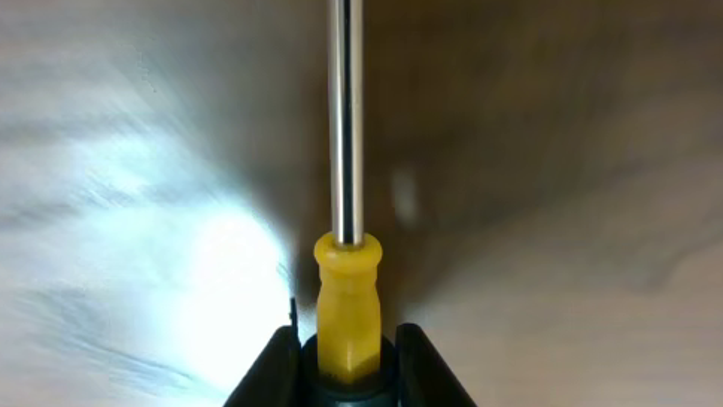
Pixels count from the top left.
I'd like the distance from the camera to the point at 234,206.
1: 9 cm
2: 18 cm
1
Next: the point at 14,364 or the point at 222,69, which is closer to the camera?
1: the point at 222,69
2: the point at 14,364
1
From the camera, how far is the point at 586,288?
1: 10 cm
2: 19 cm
1
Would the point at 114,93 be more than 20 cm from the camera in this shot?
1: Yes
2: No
2
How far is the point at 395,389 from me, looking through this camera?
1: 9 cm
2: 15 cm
1
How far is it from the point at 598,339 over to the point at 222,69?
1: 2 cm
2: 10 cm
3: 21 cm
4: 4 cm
2
